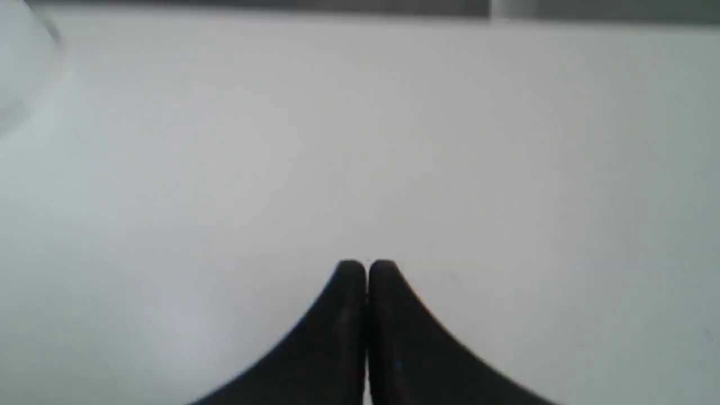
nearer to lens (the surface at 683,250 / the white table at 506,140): surface at 683,250
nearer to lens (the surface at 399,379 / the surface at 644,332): surface at 399,379
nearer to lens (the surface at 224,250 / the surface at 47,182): surface at 224,250
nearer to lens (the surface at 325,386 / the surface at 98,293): surface at 325,386
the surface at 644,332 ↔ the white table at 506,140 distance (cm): 11
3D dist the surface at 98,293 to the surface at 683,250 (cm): 28
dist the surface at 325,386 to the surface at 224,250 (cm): 20
